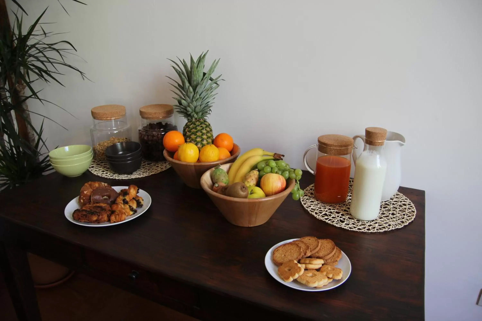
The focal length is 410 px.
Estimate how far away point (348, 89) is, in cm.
142.6
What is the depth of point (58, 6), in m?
1.966
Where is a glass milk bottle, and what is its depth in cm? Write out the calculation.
Position in the image: (369, 176)
Edge pixels: (362, 219), (377, 127)
Apparent span = √((377 − 362)² + (219 − 127)²) = 93 px
Actual span ≈ 27.3 cm
Distance = focal length × actual span ÷ apparent span = 410 × 27.3 ÷ 93 = 120.4 cm
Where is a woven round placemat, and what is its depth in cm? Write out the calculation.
Position in the image: (344, 220)
Edge pixels: (303, 205), (414, 217)
Apparent span = √((414 − 303)² + (217 − 205)²) = 112 px
Actual span ≈ 34.8 cm
Distance = focal length × actual span ÷ apparent span = 410 × 34.8 ÷ 112 = 127.4 cm
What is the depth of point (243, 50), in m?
1.552
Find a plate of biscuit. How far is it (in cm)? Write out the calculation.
Position in the image: (308, 264)
Edge pixels: (264, 259), (350, 268)
Apparent span = √((350 − 264)² + (268 − 259)²) = 86 px
Actual span ≈ 22.1 cm
Distance = focal length × actual span ÷ apparent span = 410 × 22.1 ÷ 86 = 105.4 cm
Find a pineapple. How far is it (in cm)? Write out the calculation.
Position in the image: (195, 98)
Edge pixels: (192, 56), (199, 149)
Apparent span = √((199 − 192)² + (149 − 56)²) = 93 px
Actual span ≈ 35.0 cm
Distance = focal length × actual span ÷ apparent span = 410 × 35.0 ÷ 93 = 154.3 cm
